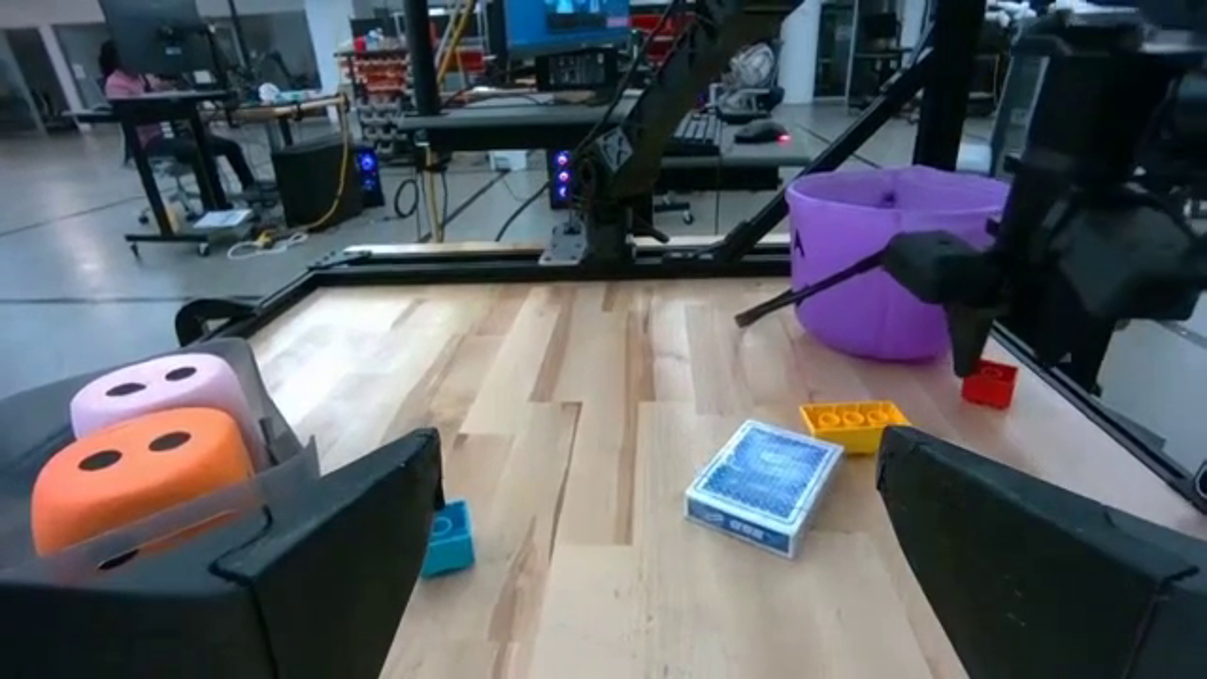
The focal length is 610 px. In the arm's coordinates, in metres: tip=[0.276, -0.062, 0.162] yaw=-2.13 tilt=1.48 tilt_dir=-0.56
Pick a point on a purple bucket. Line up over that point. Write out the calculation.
Purple bucket: at (853, 208)
Going straight down, the gripper lands: below the picture
Gap right in the picture ≈ 0.172 m
Gap up in the picture ≈ 0.370 m
Picture right, in the arm's axes = (cos(yaw), sin(yaw)) = (cos(-2.13), sin(-2.13)) = (-0.531, -0.848)
Picture up, in the arm's axes = (-sin(yaw), cos(yaw)) = (0.848, -0.531)
Move = gap right · picture right + gap up · picture up = 0.172 · (-0.531, -0.848) + 0.370 · (0.848, -0.531) = (0.222, -0.342) m
Target = tip + move = (0.276, -0.062) + (0.222, -0.342) = (0.498, -0.404) m
Length of the move = √(0.222² + (-0.342)²) = 0.408 m
Lined up to begin with (within 0.02 m)? 0.408 ≥ 0.02, so no
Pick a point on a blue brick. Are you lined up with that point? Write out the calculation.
Blue brick: at (449, 540)
Going straight down, the gripper lands: below the picture
Gap right in the picture ≈ -0.100 m
Gap up in the picture ≈ 0.156 m
Picture right, in the arm's axes = (cos(yaw), sin(yaw)) = (cos(-2.13), sin(-2.13)) = (-0.531, -0.848)
Picture up, in the arm's axes = (-sin(yaw), cos(yaw)) = (0.848, -0.531)
Move = gap right · picture right + gap up · picture up = -0.100 · (-0.531, -0.848) + 0.156 · (0.848, -0.531) = (0.185, 0.002) m
Target = tip + move = (0.276, -0.062) + (0.185, 0.002) = (0.461, -0.060) m
Length of the move = √(0.185² + 0.002²) = 0.185 m
Lined up (within 0.02 m)? 0.185 ≥ 0.02, so no
